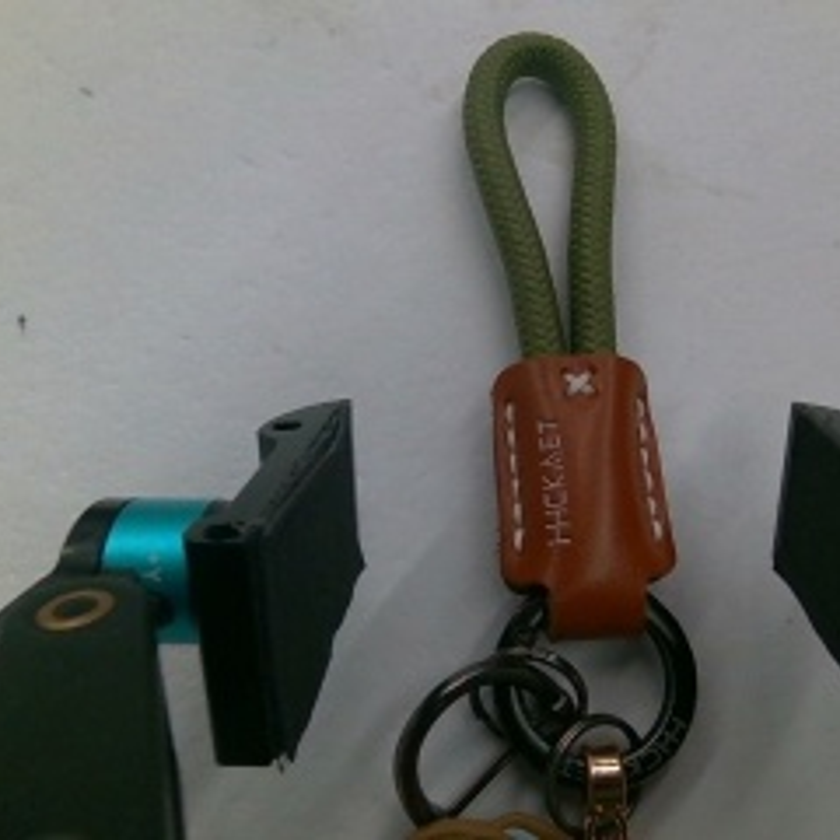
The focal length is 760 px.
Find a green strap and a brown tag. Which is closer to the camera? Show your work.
Green strap: at (526, 57), depth ≈ 13.7 cm
Brown tag: at (582, 498), depth ≈ 10.3 cm
Compare the depths: 10.3 < 13.7
Closer to the camera: brown tag
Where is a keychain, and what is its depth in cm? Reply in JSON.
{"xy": [586, 551], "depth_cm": 10.0}
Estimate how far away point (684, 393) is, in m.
0.123
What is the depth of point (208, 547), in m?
0.065
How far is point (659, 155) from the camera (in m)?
0.139
